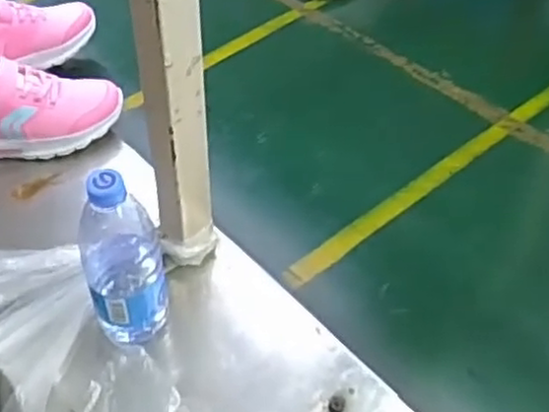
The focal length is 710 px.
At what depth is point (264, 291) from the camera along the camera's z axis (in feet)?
2.477

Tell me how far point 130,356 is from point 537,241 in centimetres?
53.7

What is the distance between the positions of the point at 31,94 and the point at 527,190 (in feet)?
2.038

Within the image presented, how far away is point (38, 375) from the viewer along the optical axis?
0.667 metres

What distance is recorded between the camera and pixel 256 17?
1149mm

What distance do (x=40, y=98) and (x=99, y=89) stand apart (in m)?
0.078

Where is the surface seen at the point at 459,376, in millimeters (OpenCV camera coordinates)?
(168, 158, 737)

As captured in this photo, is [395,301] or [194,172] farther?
[395,301]

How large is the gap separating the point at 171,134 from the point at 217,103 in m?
0.382

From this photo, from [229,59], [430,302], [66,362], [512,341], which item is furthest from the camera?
[229,59]

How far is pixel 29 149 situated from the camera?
85.8 centimetres

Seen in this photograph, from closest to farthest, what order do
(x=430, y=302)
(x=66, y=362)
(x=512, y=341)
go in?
(x=66, y=362) → (x=512, y=341) → (x=430, y=302)

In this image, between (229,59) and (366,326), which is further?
(229,59)

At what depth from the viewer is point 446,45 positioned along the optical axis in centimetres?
155.5

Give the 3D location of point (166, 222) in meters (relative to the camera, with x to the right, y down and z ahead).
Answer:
(-0.114, 0.017, 0.741)

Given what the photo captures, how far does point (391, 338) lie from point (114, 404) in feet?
0.972

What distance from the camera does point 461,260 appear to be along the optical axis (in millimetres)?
930

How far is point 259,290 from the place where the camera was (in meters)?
0.755

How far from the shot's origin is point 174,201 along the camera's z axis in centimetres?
69.3

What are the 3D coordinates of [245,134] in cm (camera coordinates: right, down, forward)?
(-4.0, -9.6, 96.0)

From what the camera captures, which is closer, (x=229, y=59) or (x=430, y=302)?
(x=430, y=302)

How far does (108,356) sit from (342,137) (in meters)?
0.415

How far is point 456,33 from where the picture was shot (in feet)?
5.020
